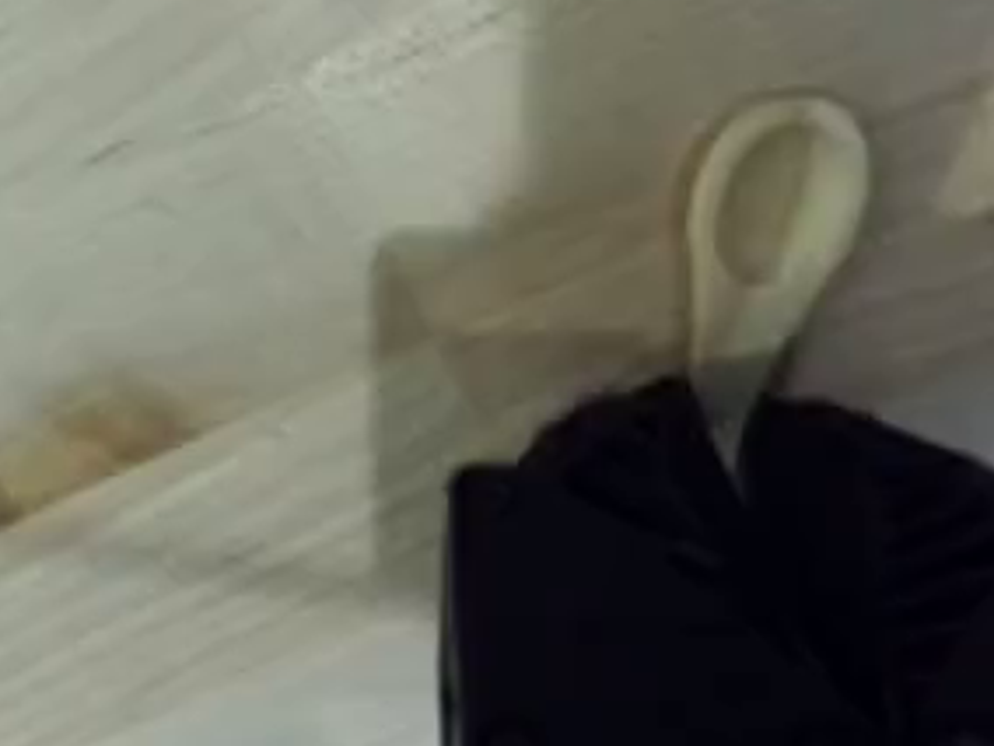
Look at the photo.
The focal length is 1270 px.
[request] Please, the length of the pale wooden spoon? Round it.
[reply] 5 cm
[request] Estimate depth: the pale wooden spoon. Round it.
[reply] 20 cm
